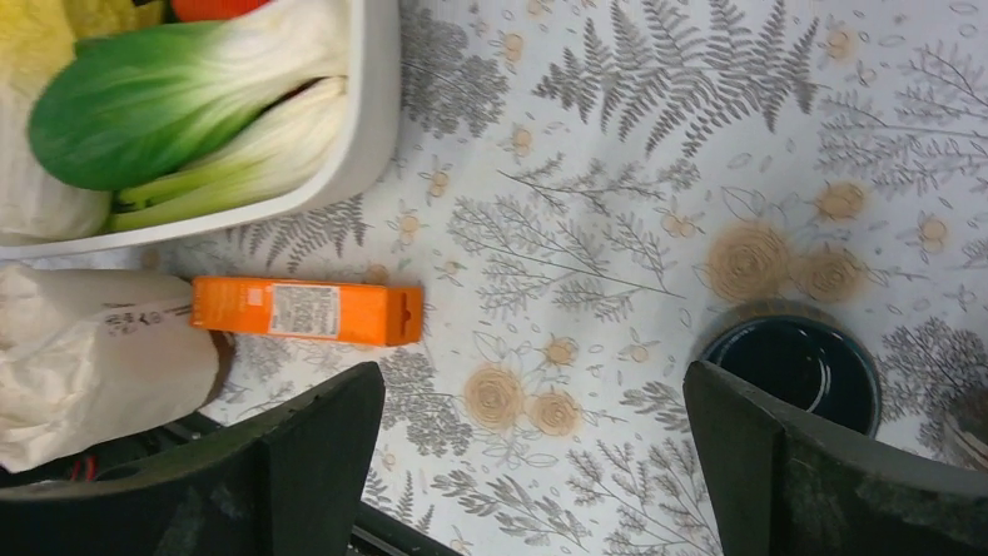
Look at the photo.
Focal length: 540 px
Checking: how far is the dark cup @ [779, 344] from my camera right now (cm)? Tell me briefly. Around 28.8 centimeters.
Side offset from my fingertips to the dark cup @ [779, 344] (cm)? Tell me briefly. Something like 13.1 centimeters right.
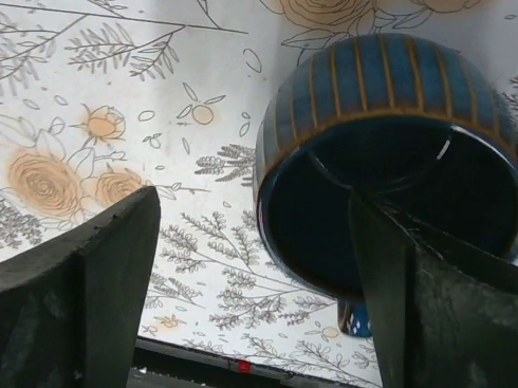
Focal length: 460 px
Checking: how far is the dark blue mug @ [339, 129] from my camera right now (cm)? Tell me briefly. Around 11.8 centimeters.
Side offset from my fingertips to the dark blue mug (cm)? Tell me briefly. Something like 2.2 centimeters right.
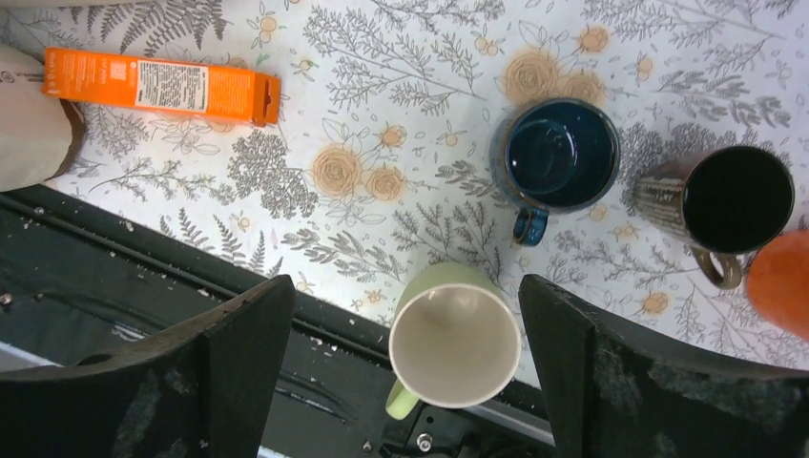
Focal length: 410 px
Checking: how far is the pale green mug @ [456, 339] from my camera right now (cm)? Tell me briefly. Around 32.1 centimeters.
Side offset from my fingertips to the pale green mug @ [456, 339] (cm)? Tell me briefly. Something like 3.8 centimeters right.
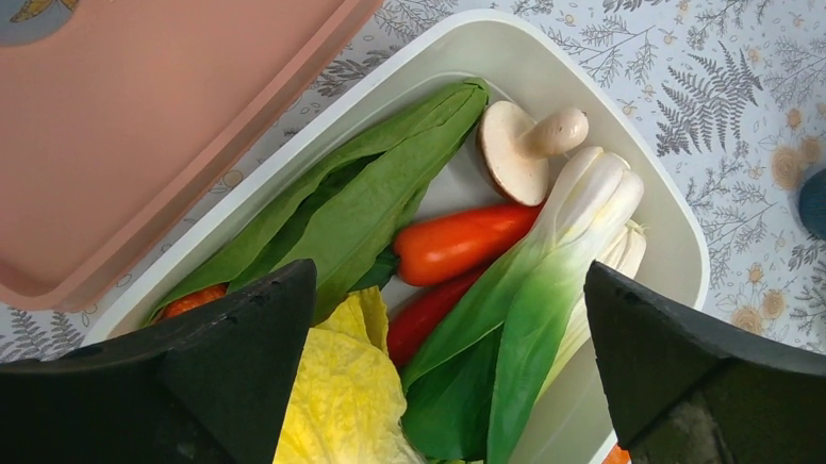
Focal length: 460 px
Checking: how far is the white bin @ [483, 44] from my camera right now (cm)? Tell me briefly. Around 31.6 centimeters.
Side offset from my fingertips to the white bin (cm)? Tell me briefly. Something like 2.3 centimeters right.
